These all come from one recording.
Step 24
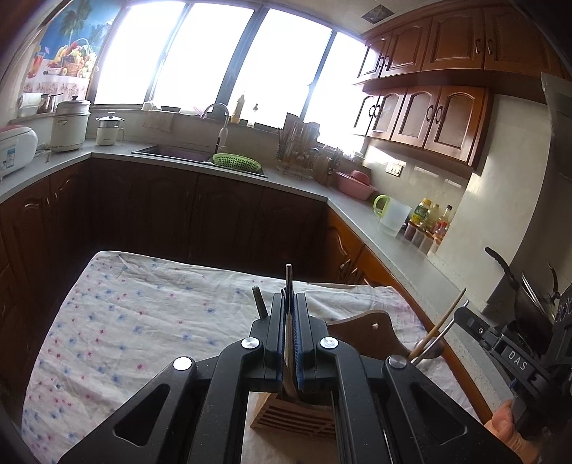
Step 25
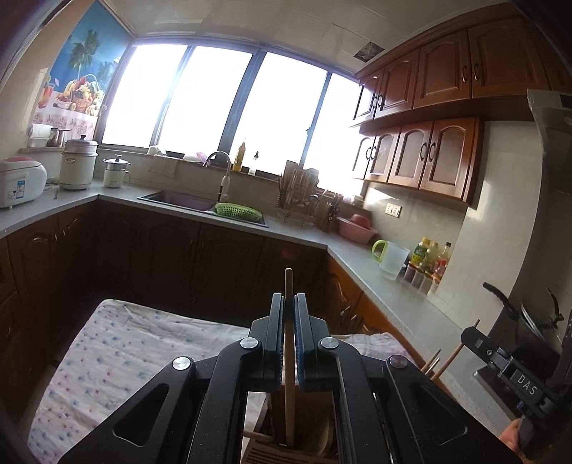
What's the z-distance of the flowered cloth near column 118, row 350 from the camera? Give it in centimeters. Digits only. 28
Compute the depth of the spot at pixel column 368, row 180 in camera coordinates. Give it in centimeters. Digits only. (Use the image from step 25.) 150
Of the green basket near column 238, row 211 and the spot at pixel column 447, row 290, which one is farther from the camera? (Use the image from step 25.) green basket near column 238, row 211
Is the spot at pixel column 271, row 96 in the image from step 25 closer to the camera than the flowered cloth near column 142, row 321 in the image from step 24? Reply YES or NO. NO
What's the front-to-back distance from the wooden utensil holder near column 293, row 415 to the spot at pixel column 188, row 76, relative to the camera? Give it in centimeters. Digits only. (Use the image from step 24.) 103
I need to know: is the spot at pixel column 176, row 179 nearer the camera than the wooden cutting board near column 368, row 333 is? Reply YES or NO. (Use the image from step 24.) NO
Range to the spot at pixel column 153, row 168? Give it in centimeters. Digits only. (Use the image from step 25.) 145
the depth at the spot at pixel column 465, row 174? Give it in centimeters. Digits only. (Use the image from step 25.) 70
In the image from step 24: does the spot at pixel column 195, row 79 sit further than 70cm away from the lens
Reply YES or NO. YES
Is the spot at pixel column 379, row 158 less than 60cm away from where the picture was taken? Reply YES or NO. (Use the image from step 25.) NO
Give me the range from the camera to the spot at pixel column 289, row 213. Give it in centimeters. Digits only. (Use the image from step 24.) 124
